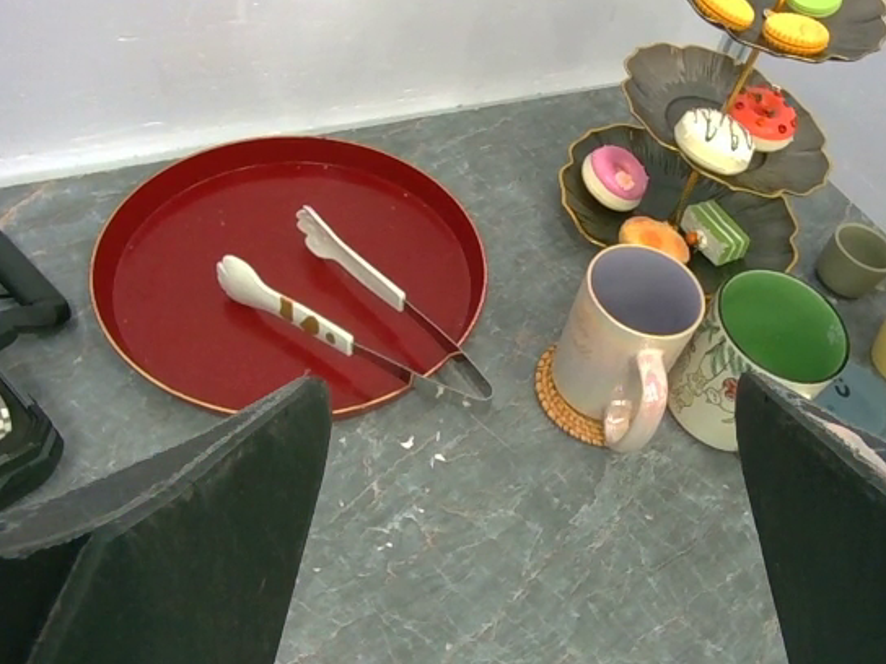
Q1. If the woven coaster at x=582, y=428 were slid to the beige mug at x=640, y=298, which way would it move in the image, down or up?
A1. Up.

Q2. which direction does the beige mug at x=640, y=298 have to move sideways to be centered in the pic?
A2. Left.

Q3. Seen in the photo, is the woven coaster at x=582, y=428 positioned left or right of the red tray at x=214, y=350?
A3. Right.

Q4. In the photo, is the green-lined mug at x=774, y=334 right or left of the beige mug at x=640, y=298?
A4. Right.

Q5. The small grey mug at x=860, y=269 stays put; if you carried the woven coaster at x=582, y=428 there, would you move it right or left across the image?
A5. Right.

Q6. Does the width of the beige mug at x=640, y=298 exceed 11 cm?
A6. Nope.

